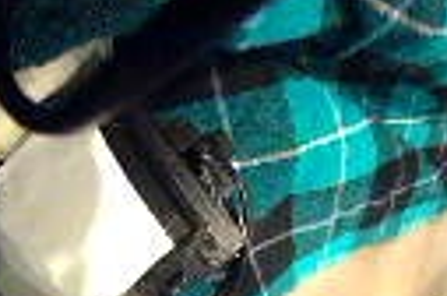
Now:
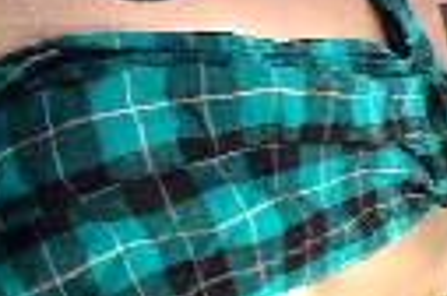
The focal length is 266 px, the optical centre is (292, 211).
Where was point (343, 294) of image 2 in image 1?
[390, 262]
